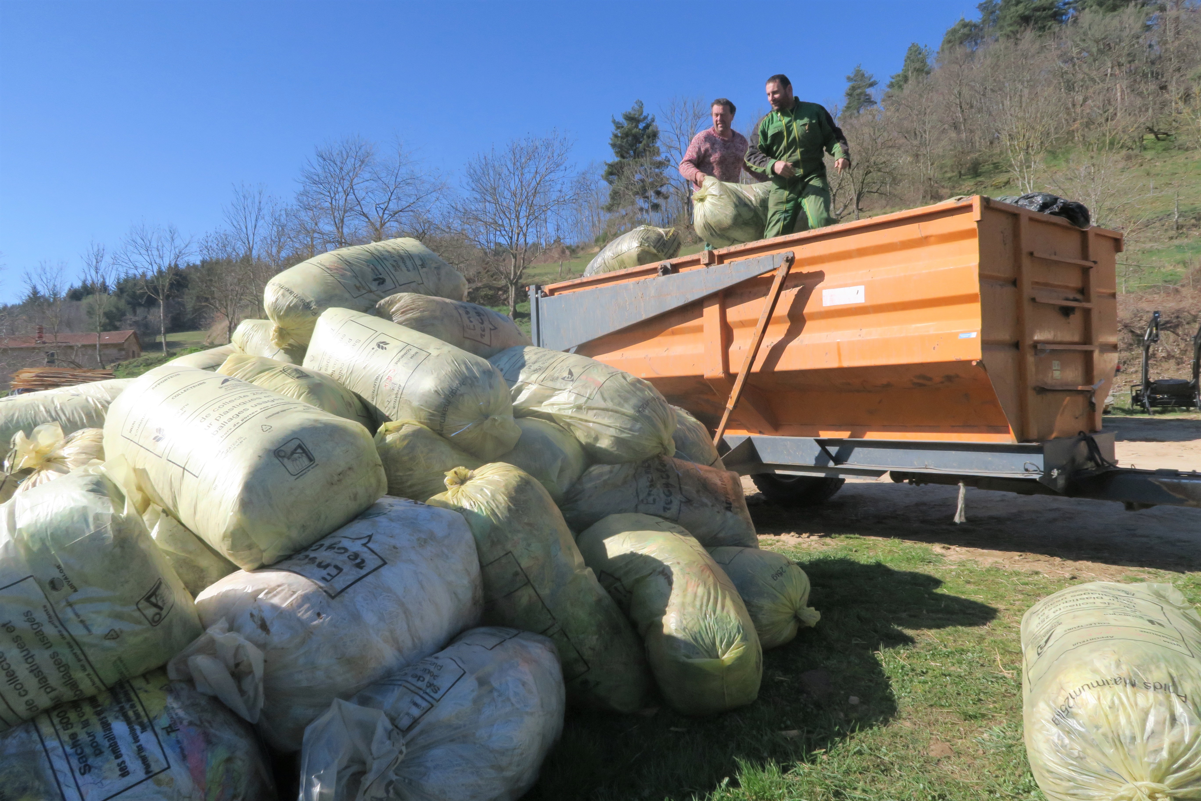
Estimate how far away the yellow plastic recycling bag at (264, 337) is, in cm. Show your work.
Edges: (233, 333), (306, 349)
True span ≈ 38.0 cm
Apparent span = √((306 - 233)² + (349 - 333)²) = 75 px
Focal length ≈ 710 px
Distance = focal length × true span / apparent span = 710 × 38.0 / 75 = 359.7 cm
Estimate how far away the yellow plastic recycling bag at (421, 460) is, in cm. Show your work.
Edges: (382, 461), (483, 461)
True span ≈ 36.9 cm
Apparent span = 483 - 382 = 101 px
Distance = focal length × true span / apparent span = 710 × 36.9 / 101 = 259.4 cm
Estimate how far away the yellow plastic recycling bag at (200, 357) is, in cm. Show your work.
Edges: (165, 364), (235, 347)
True span ≈ 34.8 cm
Apparent span = √((235 - 165)² + (364 - 347)²) = 72 px
Distance = focal length × true span / apparent span = 710 × 34.8 / 72 = 343.2 cm
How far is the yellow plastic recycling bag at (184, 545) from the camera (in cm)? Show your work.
Edges: (152, 503), (209, 585)
True span ≈ 30.5 cm
Apparent span = √((209 - 152)² + (585 - 503)²) = 100 px
Distance = focal length × true span / apparent span = 710 × 30.5 / 100 = 216.6 cm
